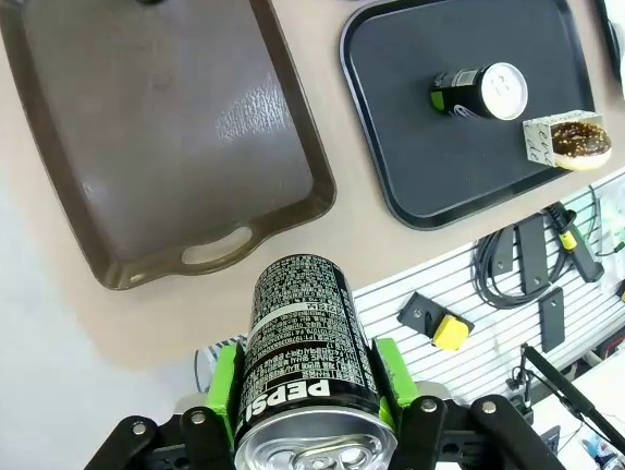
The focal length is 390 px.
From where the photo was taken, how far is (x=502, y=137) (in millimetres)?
442

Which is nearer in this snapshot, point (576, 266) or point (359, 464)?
point (359, 464)

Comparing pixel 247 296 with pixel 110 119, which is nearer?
pixel 110 119

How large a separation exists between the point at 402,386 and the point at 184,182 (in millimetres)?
347

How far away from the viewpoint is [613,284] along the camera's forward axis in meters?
0.747

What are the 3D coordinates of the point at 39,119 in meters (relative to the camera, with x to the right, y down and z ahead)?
(-0.297, -0.131, 0.346)

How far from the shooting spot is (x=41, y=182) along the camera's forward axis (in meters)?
0.376

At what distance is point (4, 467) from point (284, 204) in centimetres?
225.8

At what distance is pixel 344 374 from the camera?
0.114 m

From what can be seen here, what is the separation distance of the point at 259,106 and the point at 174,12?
0.138 m

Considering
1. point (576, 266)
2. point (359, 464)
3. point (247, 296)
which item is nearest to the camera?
point (359, 464)

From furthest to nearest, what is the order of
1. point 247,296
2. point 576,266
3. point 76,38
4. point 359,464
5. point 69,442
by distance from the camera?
point 69,442 > point 576,266 > point 247,296 > point 76,38 > point 359,464

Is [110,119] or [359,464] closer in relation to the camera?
[359,464]

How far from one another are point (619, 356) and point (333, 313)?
105.2 cm

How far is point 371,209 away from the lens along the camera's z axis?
44.7 cm

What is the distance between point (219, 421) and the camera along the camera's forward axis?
10.5 centimetres

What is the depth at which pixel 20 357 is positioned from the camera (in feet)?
3.911

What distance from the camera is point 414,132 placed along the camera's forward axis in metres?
0.425

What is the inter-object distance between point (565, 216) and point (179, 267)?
667mm

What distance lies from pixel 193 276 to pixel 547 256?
65.0 centimetres

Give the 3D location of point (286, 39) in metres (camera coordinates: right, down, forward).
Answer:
(-0.026, -0.203, 0.374)

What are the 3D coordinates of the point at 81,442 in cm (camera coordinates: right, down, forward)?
(-102.5, 89.9, 135.3)

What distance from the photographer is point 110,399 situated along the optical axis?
4.340ft
